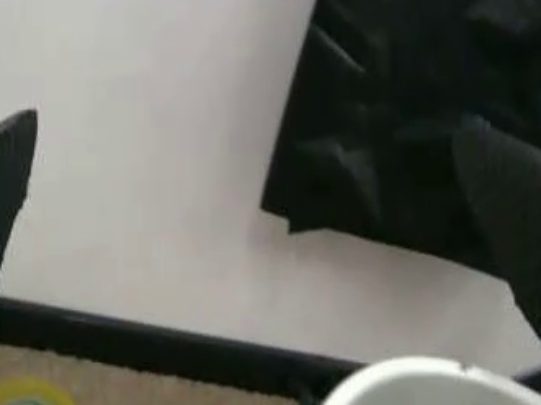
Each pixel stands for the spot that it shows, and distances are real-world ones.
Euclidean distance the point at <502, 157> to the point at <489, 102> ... 16.9 inches.
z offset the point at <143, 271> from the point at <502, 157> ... 19.2 inches.
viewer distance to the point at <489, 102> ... 20.1 inches.
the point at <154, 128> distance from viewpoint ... 21.1 inches.
